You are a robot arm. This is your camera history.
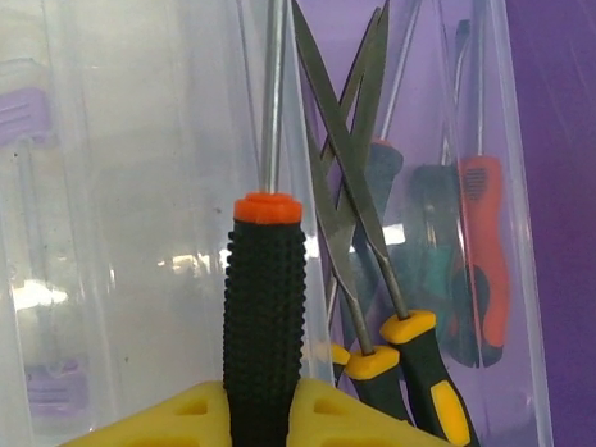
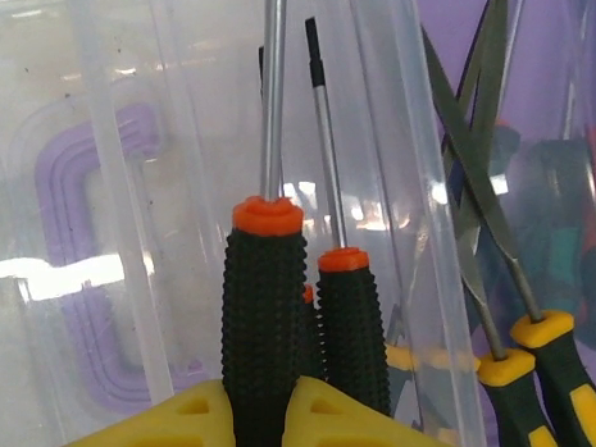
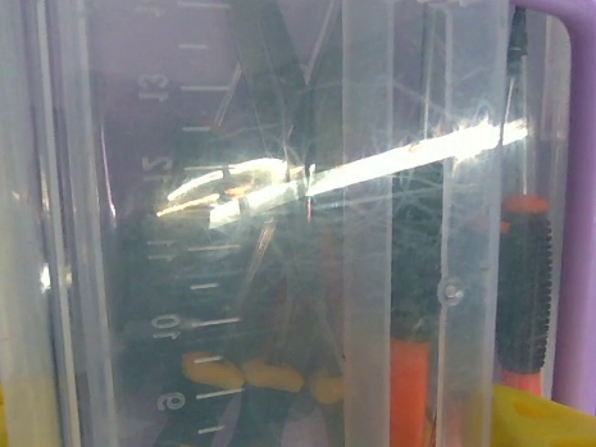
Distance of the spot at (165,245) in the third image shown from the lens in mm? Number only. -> 74
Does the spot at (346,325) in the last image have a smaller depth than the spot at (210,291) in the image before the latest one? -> Yes
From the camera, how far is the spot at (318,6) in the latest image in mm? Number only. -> 80
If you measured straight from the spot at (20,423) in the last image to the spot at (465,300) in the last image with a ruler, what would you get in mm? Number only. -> 72
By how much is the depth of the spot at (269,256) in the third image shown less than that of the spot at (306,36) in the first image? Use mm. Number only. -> 78
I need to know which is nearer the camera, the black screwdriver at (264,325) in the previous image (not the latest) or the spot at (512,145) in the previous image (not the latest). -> black screwdriver at (264,325) in the previous image (not the latest)
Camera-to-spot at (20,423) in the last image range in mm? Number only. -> 65
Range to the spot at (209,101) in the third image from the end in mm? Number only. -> 225
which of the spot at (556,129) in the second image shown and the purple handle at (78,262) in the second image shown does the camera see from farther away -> spot at (556,129) in the second image shown
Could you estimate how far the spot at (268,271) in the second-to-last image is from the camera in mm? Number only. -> 80
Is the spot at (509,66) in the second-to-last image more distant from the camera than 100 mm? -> Yes
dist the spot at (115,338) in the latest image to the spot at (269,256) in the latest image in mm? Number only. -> 26
